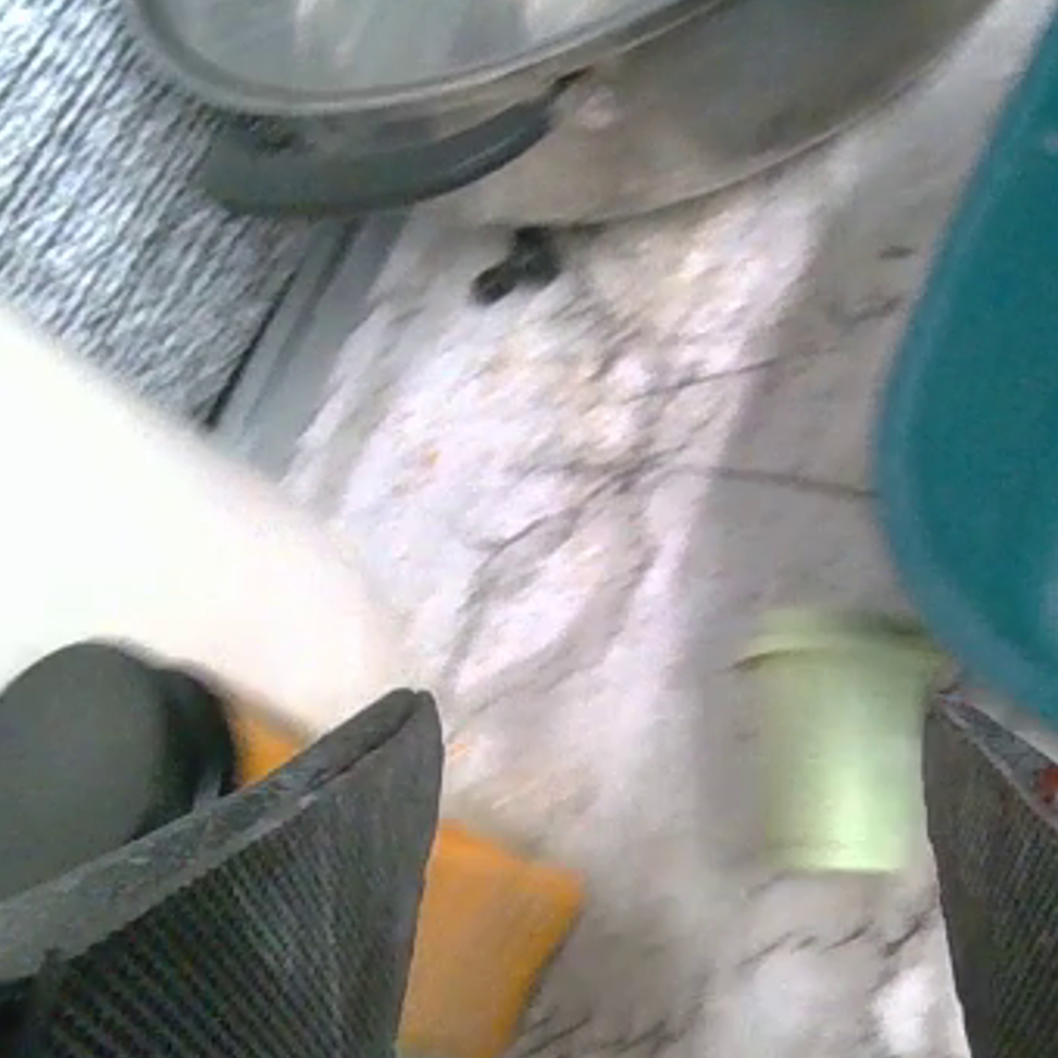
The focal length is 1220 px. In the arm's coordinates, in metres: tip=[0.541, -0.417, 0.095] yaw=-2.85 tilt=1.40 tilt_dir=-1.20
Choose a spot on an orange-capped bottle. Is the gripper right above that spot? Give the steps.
Orange-capped bottle: pixel (458, 913)
Where the gripper would land: (803, 853)
Gap right in the picture ~ -0.054 m
Gap up in the picture ~ -0.009 m
Picture right, in the arm's axes = (cos(yaw), sin(yaw)) = (cos(-2.85), sin(-2.85)) = (-0.958, -0.287)
Picture up, in the arm's axes = (-sin(yaw), cos(yaw)) = (0.287, -0.958)
Move = gap right * picture right + gap up * picture up = -0.054 * (-0.958, -0.287) + (-0.009) * (0.287, -0.958) = (0.049, 0.024) m
Goal = tip + move = (0.541, -0.417) + (0.049, 0.024) = (0.590, -0.393) m
Distance to move = sqrt(0.049**2 + 0.024**2) = 0.055 m
Lined up (within 0.02 m)? 0.055 >= 0.02, so no
